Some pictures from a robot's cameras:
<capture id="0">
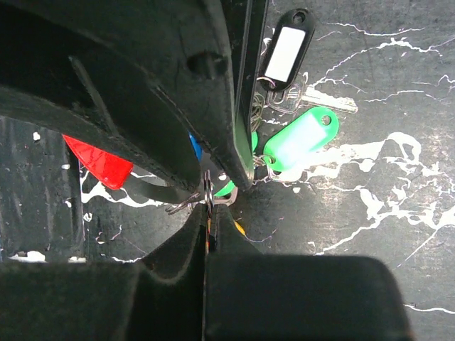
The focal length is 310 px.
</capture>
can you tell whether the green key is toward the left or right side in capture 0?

right

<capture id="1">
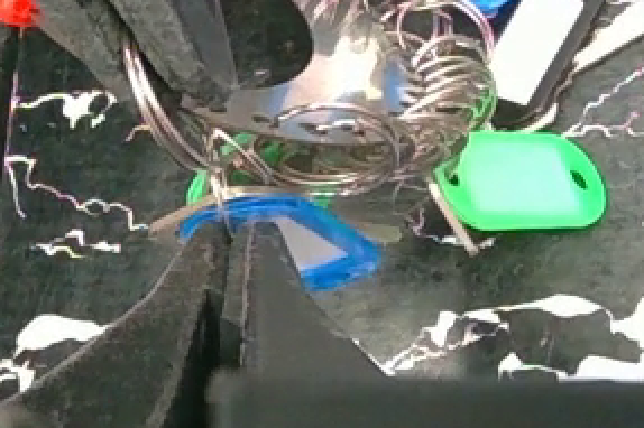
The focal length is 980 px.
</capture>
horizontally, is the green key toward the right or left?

right

